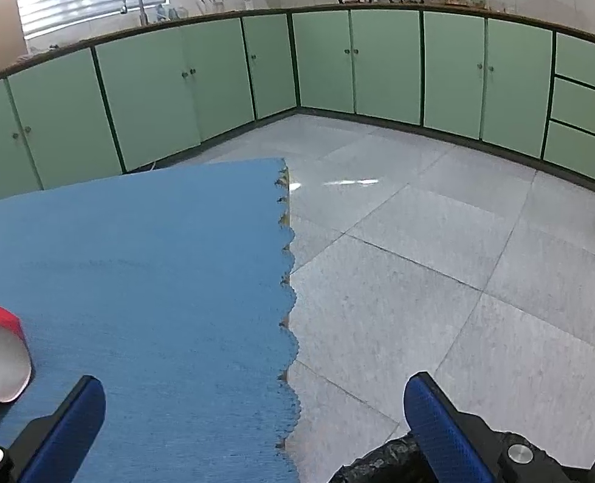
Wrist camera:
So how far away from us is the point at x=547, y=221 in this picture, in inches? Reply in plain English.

The estimated depth of the point at x=547, y=221 from the camera is 46.9 in.

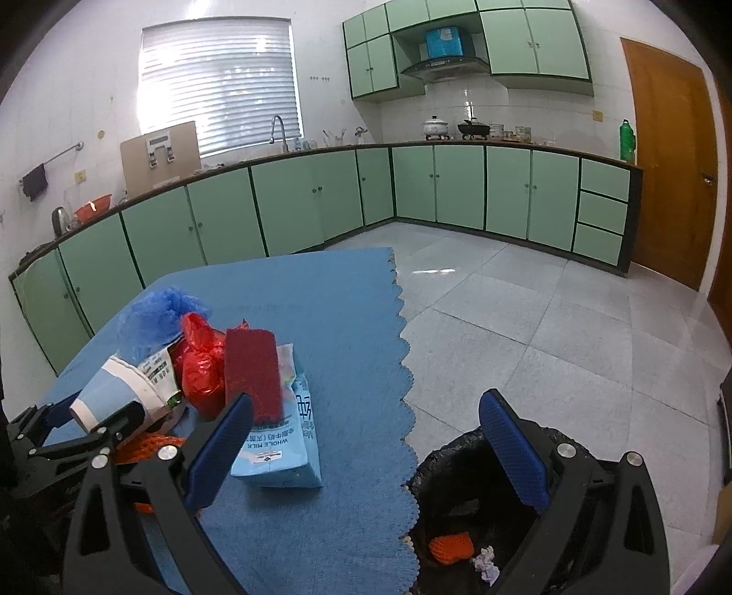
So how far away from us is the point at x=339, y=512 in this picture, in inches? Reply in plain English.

The estimated depth of the point at x=339, y=512 from the camera is 5.1 in.

